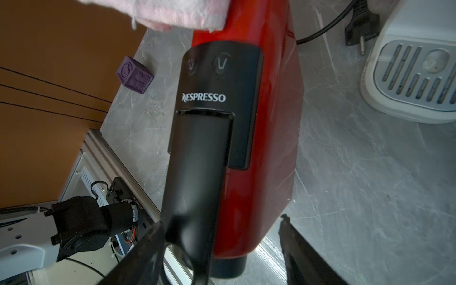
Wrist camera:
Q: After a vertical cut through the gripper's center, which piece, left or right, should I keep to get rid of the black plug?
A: left
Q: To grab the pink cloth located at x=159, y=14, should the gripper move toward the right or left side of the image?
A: left
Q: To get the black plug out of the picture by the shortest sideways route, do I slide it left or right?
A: right
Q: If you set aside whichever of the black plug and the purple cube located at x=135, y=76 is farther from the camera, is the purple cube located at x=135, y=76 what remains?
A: no
